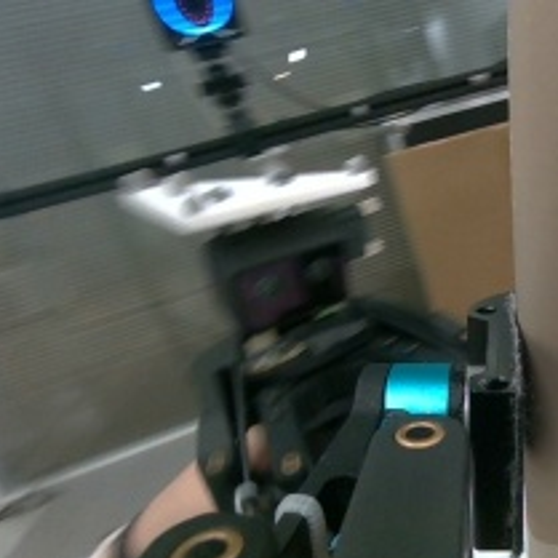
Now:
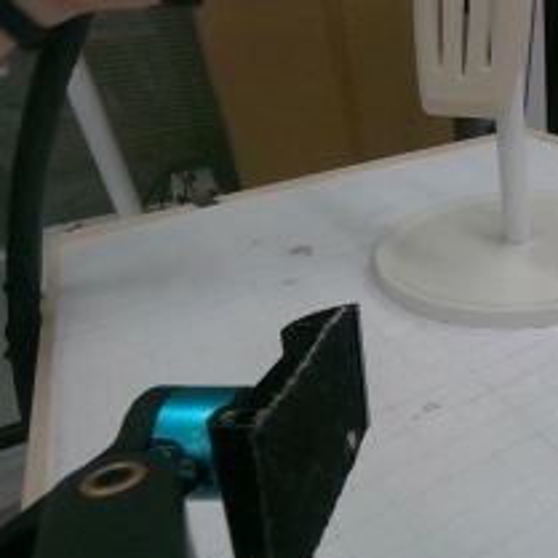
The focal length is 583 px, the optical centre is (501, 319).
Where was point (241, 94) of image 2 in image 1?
[437, 254]
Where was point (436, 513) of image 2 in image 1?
out of view
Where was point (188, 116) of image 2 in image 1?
[390, 272]
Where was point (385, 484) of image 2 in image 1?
out of view
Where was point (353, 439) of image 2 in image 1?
on the gripper
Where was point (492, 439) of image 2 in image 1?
out of view
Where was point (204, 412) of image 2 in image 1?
on the gripper
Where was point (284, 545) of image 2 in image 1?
on the gripper
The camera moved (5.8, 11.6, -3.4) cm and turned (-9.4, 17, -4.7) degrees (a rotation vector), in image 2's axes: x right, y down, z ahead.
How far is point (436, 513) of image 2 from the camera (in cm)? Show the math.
In image 1: out of view, so can't triangulate
Depth by eye ~ 22.6 cm
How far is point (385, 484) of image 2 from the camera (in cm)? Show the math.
In image 1: out of view, so can't triangulate
Depth by eye ~ 24.1 cm
